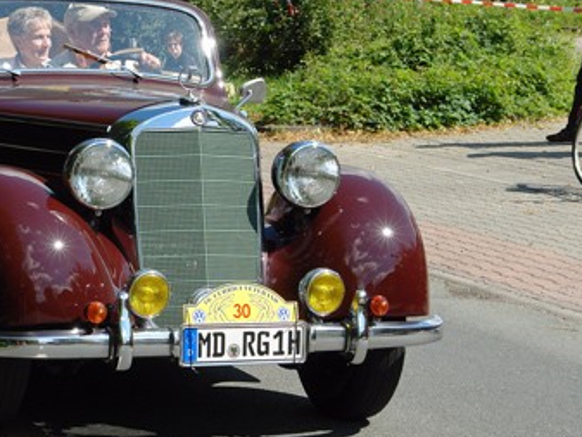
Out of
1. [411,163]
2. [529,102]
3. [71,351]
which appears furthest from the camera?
[529,102]

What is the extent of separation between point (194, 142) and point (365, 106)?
1022 cm

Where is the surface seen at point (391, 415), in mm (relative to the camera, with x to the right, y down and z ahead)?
(385, 761, 6024)

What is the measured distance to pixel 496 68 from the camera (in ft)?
56.0

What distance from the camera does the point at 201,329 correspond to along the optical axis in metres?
5.09

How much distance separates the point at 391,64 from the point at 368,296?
1199 centimetres

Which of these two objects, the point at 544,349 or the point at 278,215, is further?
the point at 544,349

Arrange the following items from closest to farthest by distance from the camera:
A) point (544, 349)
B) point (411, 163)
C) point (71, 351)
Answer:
point (71, 351) < point (544, 349) < point (411, 163)

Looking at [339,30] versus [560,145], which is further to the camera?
[339,30]

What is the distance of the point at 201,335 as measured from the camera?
5.09 meters

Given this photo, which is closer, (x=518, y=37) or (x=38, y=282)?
(x=38, y=282)

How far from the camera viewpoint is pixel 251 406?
606 cm

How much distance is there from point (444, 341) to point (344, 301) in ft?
6.63

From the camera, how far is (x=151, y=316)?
514 cm

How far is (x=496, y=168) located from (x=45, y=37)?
720 cm

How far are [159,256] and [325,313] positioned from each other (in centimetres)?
61

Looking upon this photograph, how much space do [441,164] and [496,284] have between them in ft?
15.6

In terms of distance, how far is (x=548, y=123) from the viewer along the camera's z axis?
16165mm

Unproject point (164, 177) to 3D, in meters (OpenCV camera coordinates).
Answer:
(-0.44, -0.14, 5.32)

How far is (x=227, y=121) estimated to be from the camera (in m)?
5.47

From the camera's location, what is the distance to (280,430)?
18.8 ft

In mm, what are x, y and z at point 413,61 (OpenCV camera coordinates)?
(1381, -1773, 17367)

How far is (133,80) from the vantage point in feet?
21.0
